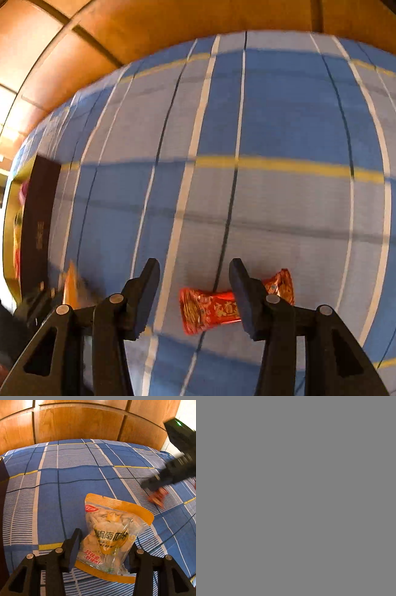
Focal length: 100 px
1. camera to the point at (105,480) distance pls
[a] 10.6 cm [b] 20.1 cm [c] 38.0 cm [d] 5.6 cm
b
2. Say the depth of the point at (38,472).
[a] 8.8 cm [b] 18.2 cm
b
3. I'd like the distance from the camera to the blue plaid cloth seen at (67,483).
[a] 54.1 cm [b] 30.8 cm [c] 17.5 cm
c
